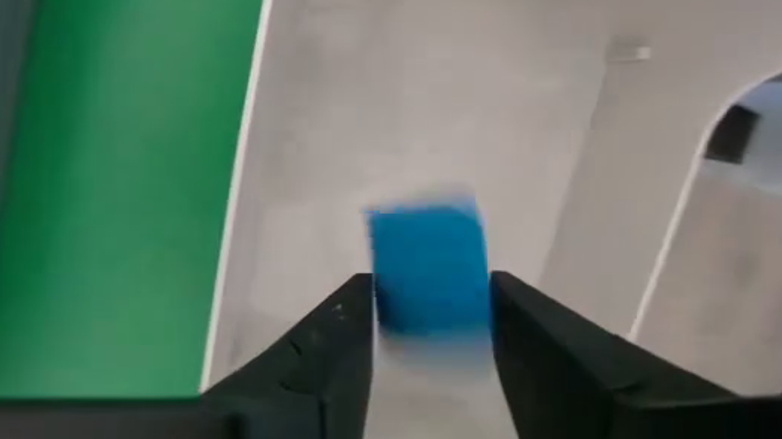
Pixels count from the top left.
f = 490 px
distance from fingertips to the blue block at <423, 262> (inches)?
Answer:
Approx. 0.7in
